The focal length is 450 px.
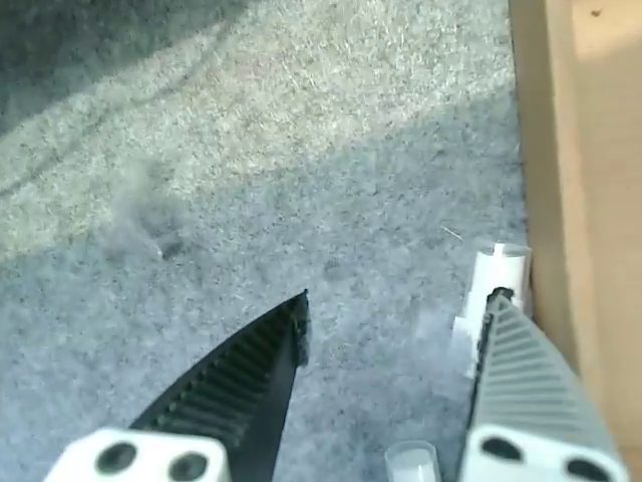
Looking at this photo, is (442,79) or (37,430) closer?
(442,79)

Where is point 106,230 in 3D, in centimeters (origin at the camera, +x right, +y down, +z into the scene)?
(-8.2, -0.4, 17.4)

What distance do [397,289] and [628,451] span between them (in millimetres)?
89

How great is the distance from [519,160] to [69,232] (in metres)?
0.17

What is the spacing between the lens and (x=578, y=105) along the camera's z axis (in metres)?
0.14

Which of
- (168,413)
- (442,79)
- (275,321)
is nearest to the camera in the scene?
(168,413)

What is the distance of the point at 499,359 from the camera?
0.10 metres

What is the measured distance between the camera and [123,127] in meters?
0.17

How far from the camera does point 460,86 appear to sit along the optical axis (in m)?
0.14

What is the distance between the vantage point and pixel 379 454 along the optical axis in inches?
6.45

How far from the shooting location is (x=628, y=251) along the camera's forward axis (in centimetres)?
13.8

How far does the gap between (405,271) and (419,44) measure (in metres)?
0.07

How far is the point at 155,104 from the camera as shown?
0.17 m

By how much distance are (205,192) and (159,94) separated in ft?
0.13

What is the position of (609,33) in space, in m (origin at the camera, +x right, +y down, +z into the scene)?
(0.085, -0.060, 0.132)

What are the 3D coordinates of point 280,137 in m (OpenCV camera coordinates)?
(-0.014, -0.036, 0.157)

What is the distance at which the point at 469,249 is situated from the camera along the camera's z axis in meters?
0.15

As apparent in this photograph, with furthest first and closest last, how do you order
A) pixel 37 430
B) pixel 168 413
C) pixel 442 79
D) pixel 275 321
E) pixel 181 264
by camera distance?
pixel 37 430, pixel 181 264, pixel 442 79, pixel 275 321, pixel 168 413

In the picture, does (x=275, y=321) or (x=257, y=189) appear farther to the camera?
(x=257, y=189)

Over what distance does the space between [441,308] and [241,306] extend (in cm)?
7.2

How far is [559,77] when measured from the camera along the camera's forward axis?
103 millimetres

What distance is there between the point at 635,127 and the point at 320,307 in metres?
0.11
